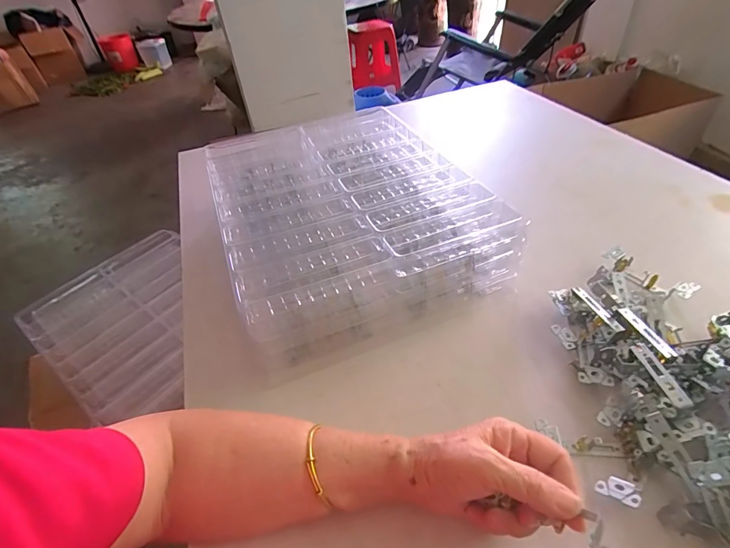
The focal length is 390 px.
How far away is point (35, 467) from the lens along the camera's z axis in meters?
0.23

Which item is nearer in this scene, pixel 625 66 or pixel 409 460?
pixel 409 460

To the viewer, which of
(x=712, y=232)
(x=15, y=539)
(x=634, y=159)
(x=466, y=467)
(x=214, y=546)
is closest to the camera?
(x=15, y=539)

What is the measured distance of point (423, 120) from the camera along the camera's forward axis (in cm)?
110.5

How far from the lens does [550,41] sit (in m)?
2.32

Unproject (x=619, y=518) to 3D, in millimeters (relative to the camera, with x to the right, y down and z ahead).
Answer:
(214, 206, 328)

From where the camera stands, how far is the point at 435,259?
0.47m

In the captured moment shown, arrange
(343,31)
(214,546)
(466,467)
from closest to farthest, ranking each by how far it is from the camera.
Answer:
(466,467) → (214,546) → (343,31)

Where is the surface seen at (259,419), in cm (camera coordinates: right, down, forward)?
(-9.4, 13.0, 34.8)

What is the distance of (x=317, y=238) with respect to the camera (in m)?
0.51

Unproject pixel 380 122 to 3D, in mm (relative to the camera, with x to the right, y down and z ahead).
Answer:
(30, -291, 750)

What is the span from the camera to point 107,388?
2.197 ft

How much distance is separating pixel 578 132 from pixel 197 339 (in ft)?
2.71

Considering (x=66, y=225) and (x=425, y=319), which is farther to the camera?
(x=66, y=225)

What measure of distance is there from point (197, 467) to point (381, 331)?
24.5 cm

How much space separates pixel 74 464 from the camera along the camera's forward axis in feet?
0.85

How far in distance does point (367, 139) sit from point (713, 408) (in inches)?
23.62

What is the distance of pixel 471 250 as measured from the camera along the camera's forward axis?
18.27 inches

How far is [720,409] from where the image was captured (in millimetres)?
379

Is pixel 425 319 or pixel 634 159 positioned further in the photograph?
pixel 634 159

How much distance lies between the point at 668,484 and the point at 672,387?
0.08m

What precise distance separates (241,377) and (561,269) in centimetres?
45.5

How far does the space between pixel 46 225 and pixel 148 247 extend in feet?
5.79
